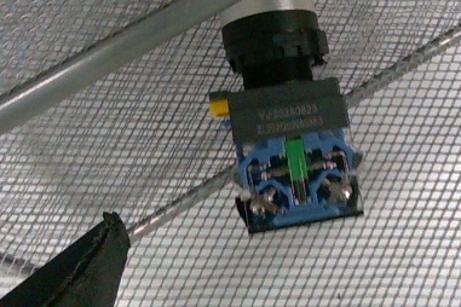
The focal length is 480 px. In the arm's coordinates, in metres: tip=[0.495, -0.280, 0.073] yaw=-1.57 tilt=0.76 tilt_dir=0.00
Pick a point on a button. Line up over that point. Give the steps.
Button: pixel (289, 139)
Going straight down, the gripper lands at: (300, 226)
Gap right in the picture ≈ -0.004 m
Gap up in the picture ≈ 0.024 m
Picture right, in the arm's axes = (cos(yaw), sin(yaw)) = (cos(-1.57), sin(-1.57)) = (0.001, -1.000)
Picture up, in the arm's axes = (-sin(yaw), cos(yaw)) = (1.000, 0.001)
Move = gap right * picture right + gap up * picture up = -0.004 * (0.001, -1.000) + 0.024 * (1.000, 0.001) = (0.024, 0.004) m
New position = tip + move = (0.495, -0.280) + (0.024, 0.004) = (0.519, -0.276) m
Length of the move = sqrt(0.024^2 + 0.004^2) = 0.024 m
Already lined up (within 0.02 m)? 0.024 >= 0.02, so no
